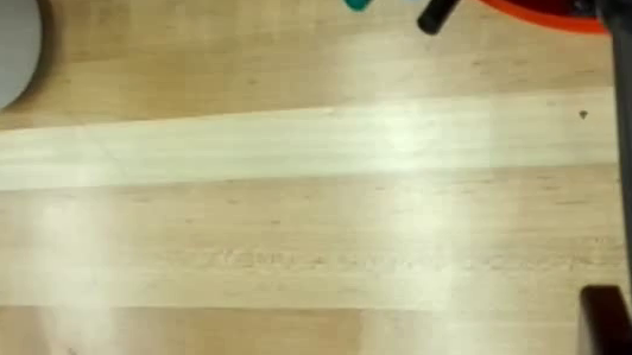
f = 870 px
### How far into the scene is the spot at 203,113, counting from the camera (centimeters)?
37.8

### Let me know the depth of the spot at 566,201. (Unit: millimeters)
301

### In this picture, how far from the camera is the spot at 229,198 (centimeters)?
37.4

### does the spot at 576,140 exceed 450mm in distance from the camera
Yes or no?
no

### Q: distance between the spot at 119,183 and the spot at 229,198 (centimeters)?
5.6

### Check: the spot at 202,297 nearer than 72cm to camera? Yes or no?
yes

